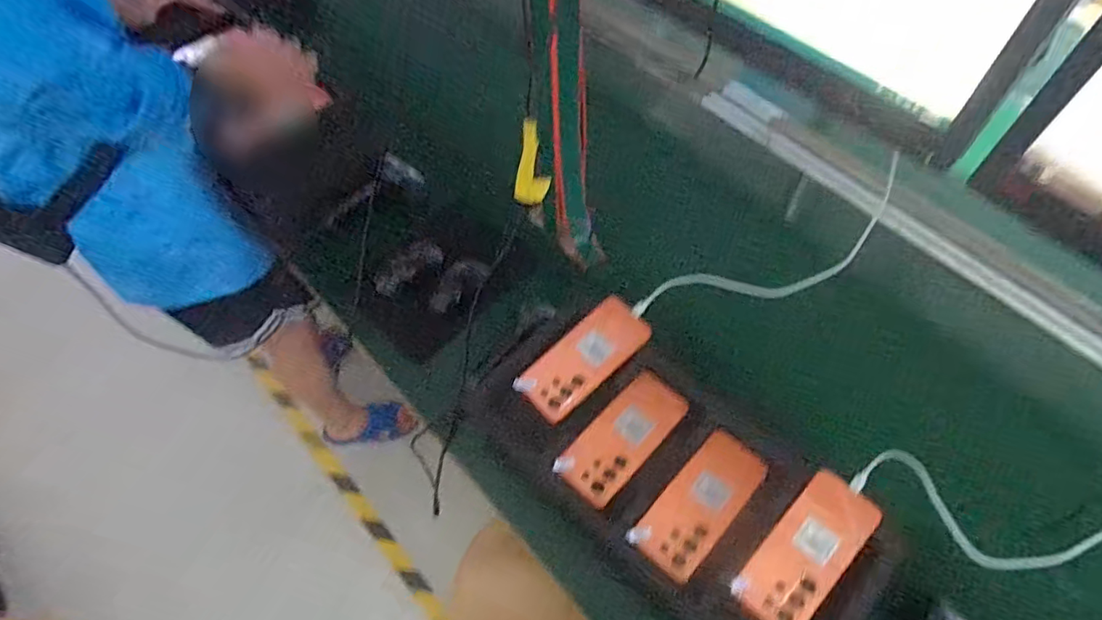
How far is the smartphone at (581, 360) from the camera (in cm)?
67.6
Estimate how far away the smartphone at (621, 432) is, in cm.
64.3
